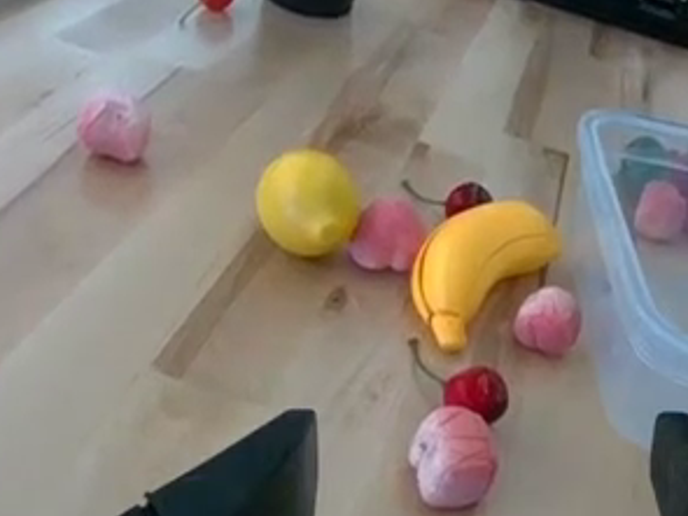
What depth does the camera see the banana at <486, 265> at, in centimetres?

about 38.0 cm

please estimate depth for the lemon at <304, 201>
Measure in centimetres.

about 38.5 cm

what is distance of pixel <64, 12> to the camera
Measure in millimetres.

about 579 mm

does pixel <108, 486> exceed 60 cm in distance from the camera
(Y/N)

N

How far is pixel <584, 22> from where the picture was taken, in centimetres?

about 74.6 cm

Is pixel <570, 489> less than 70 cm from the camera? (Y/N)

Y

